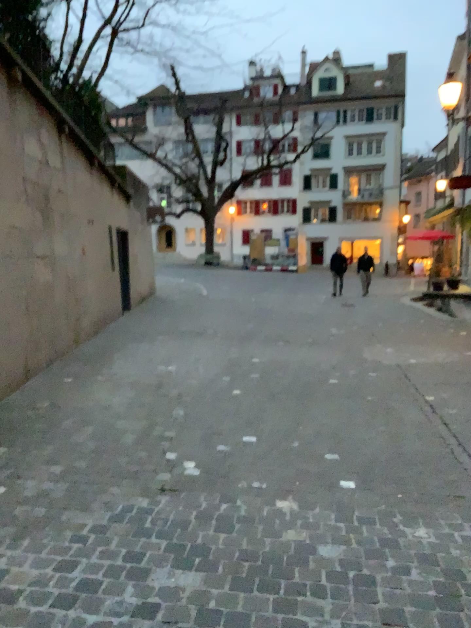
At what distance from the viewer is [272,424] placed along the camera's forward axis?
4113 millimetres

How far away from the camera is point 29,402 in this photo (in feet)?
14.6

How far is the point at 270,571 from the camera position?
2.24 meters

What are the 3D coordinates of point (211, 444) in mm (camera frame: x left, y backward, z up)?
(164, -3662, -956)

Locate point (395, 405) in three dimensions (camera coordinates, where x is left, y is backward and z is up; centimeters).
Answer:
(-143, -467, -87)

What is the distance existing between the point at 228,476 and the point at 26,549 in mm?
1210

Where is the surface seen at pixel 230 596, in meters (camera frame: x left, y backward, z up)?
(0.02, -2.09, -1.15)

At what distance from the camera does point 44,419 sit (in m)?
4.04

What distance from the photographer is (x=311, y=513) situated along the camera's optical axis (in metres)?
2.74

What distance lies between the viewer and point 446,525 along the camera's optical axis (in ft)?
8.73

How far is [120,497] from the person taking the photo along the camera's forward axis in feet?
9.30

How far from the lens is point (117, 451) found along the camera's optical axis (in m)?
3.46

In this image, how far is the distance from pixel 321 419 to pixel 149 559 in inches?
88.1

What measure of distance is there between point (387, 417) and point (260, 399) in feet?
3.64

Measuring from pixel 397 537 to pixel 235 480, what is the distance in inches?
38.2

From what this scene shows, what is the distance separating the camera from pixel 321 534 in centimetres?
253

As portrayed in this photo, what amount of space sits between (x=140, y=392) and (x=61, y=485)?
1867mm
